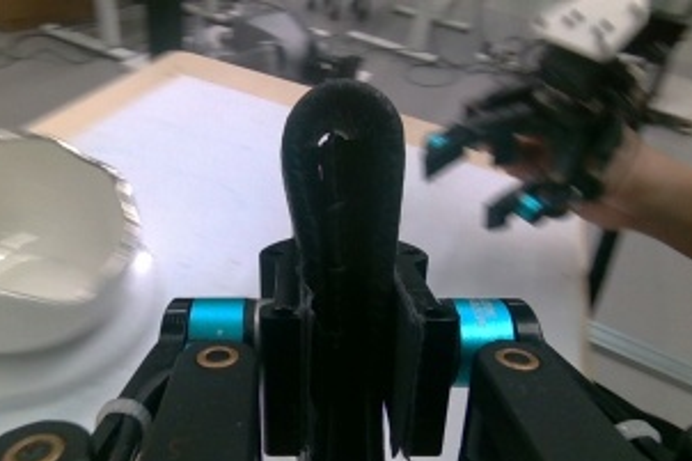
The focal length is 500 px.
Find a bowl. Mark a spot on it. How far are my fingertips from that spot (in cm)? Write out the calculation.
Where the fingertips would meet: pixel (338, 308), depth ~ 11.4 cm
Bowl: pixel (8, 225), depth ~ 30.5 cm
Forward = object depth - fingertip depth = 30.5 - 11.4 = 19.1 cm
Right of the fingertips ~ -18.7 cm
Down from the fingertips ~ -3.8 cm
Total distance = sqrt(forward**2 + right**2 + down**2) = sqrt(19.1**2 + (-18.7)**2 + (-3.8)**2) = 27.0 cm
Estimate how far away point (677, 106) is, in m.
2.460
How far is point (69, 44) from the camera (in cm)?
218.7
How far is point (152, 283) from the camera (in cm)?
35.6
